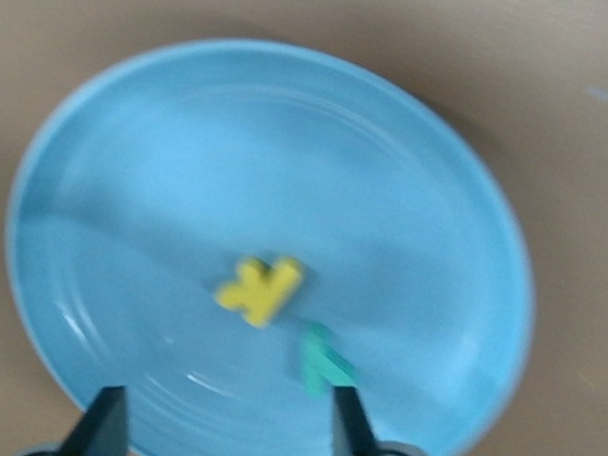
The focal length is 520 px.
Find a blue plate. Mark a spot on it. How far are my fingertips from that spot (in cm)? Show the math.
Where the fingertips would meet: pixel (229, 410), depth ≈ 16.4 cm
Blue plate: pixel (206, 154), depth ≈ 19.2 cm
Ahead = object depth - fingertip depth = 19.2 - 16.4 = 2.8 cm
Right of the fingertips ≈ -1.0 cm
Down from the fingertips ≈ -8.4 cm
Straight-line distance = sqrt(ahead^2 + right^2 + down^2) = sqrt(2.8^2 + (-1.0)^2 + (-8.4)^2) = 8.9 cm
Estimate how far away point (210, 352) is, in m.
0.23
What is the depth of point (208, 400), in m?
0.24
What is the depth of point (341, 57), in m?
0.18
